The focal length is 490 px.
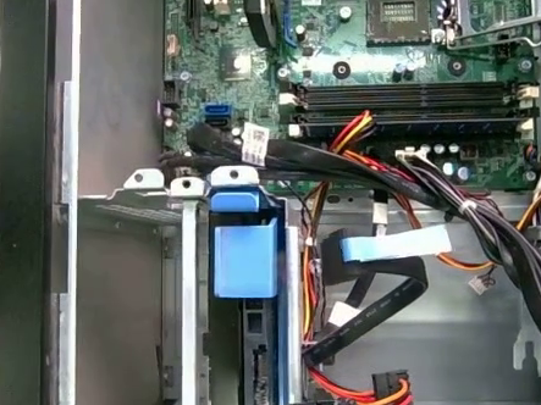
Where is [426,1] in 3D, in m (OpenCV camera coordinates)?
(0.102, -0.130, 0.317)

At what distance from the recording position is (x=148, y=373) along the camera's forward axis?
29.3cm

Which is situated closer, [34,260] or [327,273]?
[327,273]

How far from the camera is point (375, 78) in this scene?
31.8 centimetres

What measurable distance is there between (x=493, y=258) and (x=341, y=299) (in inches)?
4.34

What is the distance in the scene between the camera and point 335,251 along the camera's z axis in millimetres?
135

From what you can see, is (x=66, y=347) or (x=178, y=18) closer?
(x=66, y=347)

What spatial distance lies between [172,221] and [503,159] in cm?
21.4

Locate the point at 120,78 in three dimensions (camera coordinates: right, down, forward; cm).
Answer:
(-8.2, -6.7, 27.4)

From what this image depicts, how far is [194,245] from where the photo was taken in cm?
18.2

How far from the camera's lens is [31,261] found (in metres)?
0.167

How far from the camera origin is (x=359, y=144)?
296mm

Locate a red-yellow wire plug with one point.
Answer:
[377,397]

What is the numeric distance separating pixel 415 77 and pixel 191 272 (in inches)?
8.34

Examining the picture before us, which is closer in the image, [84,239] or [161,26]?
[84,239]

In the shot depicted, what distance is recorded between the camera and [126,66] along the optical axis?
0.924 ft

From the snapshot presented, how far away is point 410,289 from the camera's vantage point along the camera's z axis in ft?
0.574

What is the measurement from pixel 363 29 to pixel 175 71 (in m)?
0.128
